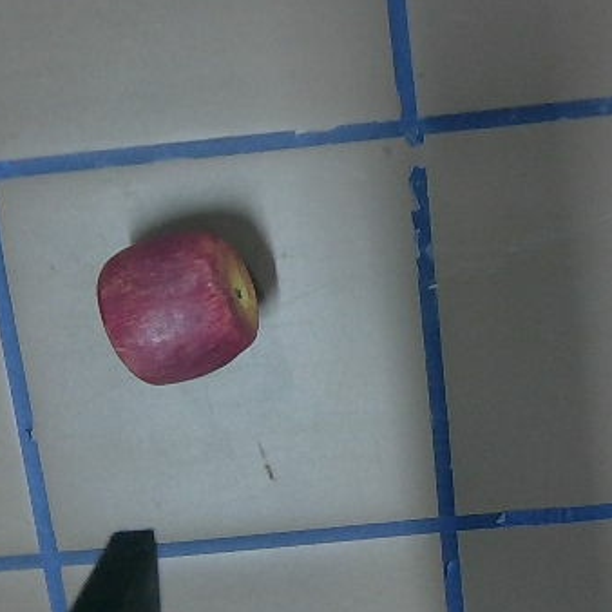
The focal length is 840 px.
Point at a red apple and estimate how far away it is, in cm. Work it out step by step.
Location: (176, 294)
Endpoints: (105, 330), (250, 282)
Size in pixels = sqrt((250 - 105)^2 + (330 - 282)^2) = 153 px
Actual size ≈ 7.6 cm
Depth = focal length * actual size / size in pixels = 840 * 7.6 / 153 = 41.7 cm
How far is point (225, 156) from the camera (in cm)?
45.9
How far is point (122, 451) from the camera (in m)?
0.494
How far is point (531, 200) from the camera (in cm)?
46.1
